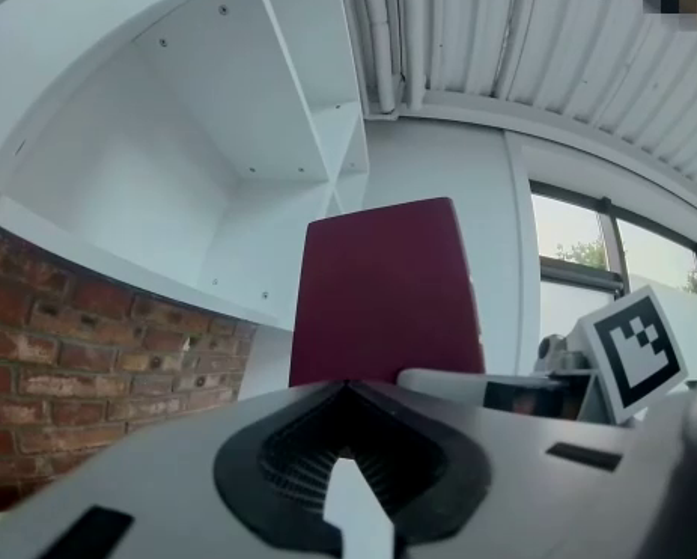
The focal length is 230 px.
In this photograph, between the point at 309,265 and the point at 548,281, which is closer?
the point at 309,265

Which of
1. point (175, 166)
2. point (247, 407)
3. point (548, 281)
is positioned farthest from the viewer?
point (548, 281)

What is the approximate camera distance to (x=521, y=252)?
942 millimetres

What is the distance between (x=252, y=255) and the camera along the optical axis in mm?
437

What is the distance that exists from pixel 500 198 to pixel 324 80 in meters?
1.057

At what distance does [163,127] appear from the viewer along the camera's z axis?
0.280 metres

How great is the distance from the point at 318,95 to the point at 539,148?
59.99 inches

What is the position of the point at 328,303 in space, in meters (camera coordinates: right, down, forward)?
(-0.017, 0.021, 0.196)

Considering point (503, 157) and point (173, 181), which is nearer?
point (173, 181)

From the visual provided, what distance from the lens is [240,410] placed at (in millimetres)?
74

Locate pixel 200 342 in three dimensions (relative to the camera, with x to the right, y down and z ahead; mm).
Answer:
(-402, 176, 548)

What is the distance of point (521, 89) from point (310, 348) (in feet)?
6.443

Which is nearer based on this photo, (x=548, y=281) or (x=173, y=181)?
(x=173, y=181)

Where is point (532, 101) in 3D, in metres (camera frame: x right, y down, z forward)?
(1.284, -1.218, 1.061)

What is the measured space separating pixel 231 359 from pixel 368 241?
2.275ft

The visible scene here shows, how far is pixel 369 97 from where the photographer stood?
1130mm

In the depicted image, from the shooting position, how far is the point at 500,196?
1.059 m

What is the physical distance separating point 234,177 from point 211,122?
155 mm

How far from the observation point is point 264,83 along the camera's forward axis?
25.9 centimetres

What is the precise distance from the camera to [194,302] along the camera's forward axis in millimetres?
193

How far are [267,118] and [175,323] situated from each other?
0.488m

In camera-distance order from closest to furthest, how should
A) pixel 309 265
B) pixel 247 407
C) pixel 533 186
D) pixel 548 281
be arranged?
1. pixel 247 407
2. pixel 309 265
3. pixel 548 281
4. pixel 533 186

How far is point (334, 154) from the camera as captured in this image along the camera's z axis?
1.609ft
